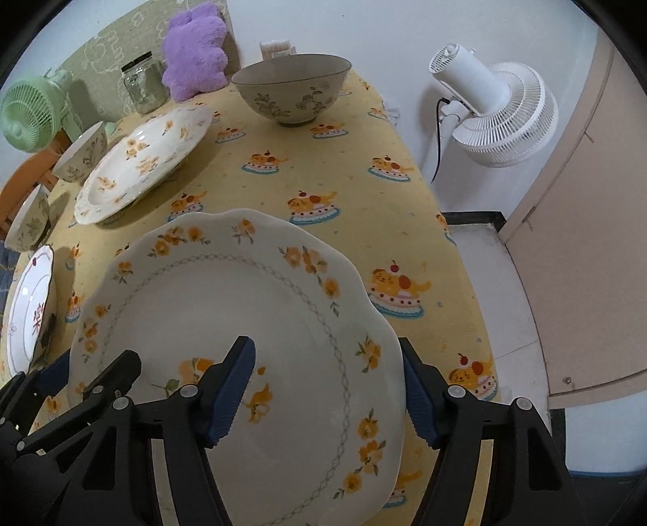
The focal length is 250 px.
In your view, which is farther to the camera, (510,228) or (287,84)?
(510,228)

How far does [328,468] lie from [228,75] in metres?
0.62

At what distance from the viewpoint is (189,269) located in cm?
14.1

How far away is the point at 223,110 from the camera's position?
278 millimetres

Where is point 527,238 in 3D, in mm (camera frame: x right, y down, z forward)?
(896, -168, 799)

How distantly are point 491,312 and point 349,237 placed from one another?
97.4 centimetres

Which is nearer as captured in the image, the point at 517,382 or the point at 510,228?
the point at 517,382

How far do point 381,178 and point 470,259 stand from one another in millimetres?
969

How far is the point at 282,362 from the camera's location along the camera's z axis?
123 mm

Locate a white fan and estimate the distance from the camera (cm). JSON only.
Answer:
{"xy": [493, 109], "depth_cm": 30.9}

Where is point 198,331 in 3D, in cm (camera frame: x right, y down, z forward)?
(-7.4, 3.2, 13.4)

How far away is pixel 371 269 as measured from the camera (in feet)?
0.51

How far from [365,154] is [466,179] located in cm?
80.6

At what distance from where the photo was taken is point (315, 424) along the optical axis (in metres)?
0.11

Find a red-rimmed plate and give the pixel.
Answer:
(28,316)

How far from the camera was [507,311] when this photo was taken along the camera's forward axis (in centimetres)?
83.7

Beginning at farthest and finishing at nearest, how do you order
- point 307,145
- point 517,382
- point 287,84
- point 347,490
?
point 517,382 > point 307,145 > point 287,84 > point 347,490

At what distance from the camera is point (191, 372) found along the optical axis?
0.12m

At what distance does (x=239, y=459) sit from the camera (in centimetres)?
10.1
